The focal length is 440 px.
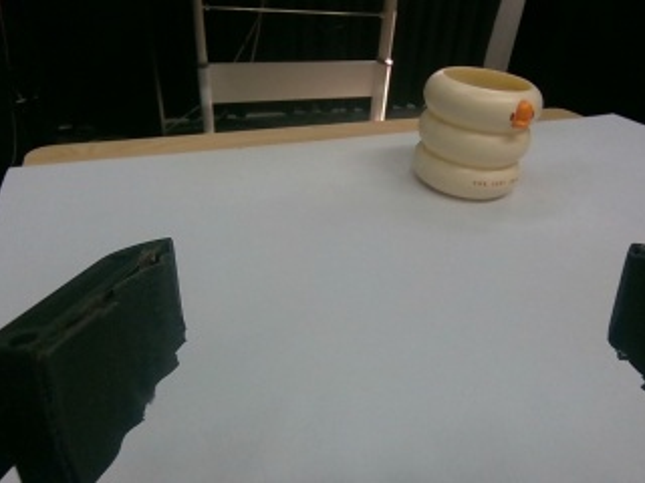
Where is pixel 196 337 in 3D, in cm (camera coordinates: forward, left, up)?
(24.5, 6.8, -5.3)

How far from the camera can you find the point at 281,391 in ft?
0.717

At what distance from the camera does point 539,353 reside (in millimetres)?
245

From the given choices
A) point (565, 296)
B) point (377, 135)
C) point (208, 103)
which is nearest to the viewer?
point (565, 296)

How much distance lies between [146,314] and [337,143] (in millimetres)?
434

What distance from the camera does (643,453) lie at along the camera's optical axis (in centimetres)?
19.5

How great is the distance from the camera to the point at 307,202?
0.377 metres

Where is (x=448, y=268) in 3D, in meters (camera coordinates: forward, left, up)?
(0.307, -0.090, -0.019)

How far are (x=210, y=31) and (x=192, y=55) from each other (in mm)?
141

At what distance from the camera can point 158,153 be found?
0.477 m

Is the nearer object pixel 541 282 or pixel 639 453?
pixel 639 453

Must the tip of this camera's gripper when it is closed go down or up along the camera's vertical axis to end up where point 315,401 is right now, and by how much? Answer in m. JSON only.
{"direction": "down", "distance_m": 0.071}

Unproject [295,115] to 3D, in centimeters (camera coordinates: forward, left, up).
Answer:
(227.7, 13.6, 65.0)

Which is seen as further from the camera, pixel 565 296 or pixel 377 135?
pixel 377 135

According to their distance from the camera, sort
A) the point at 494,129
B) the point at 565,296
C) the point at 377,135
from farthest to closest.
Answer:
the point at 377,135
the point at 494,129
the point at 565,296

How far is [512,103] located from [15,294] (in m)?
0.369

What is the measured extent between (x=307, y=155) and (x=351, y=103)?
2.017 m

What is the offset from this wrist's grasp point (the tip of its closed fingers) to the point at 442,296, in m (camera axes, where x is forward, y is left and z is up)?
(0.170, -0.061, -0.029)

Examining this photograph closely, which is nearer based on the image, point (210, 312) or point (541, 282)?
point (210, 312)

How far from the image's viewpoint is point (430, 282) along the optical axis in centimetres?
29.4

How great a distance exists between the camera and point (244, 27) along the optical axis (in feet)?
6.098

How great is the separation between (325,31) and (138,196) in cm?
190.4

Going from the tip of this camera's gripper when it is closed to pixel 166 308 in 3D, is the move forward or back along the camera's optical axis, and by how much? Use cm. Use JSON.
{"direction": "back", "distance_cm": 2.8}

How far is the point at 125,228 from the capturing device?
330 millimetres

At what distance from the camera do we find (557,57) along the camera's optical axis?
138.8 centimetres

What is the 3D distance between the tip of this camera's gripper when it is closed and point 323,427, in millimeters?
121

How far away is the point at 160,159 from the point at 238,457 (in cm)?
31.4
